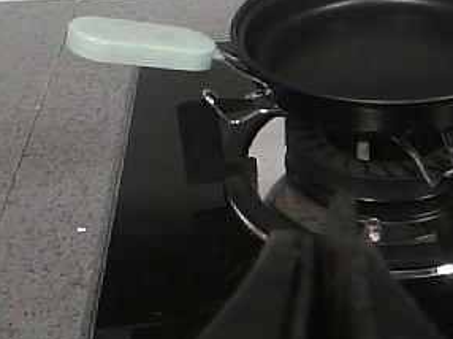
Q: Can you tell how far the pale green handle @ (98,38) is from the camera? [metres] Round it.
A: Somewhere near 0.33m.
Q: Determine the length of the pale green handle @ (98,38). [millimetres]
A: Around 64mm, longest side.
